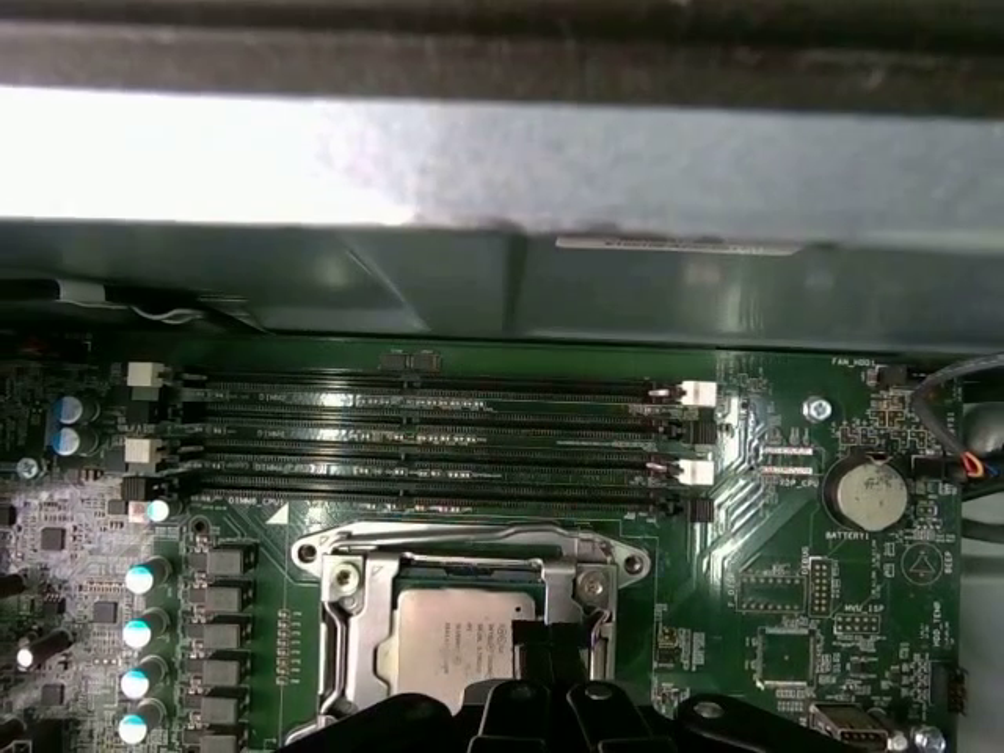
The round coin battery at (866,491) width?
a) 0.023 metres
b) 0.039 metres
a)
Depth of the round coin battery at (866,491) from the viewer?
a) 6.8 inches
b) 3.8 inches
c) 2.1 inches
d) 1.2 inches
a)
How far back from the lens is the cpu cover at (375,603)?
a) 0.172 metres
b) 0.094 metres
a)
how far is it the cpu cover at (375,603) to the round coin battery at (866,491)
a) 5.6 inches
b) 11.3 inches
a)
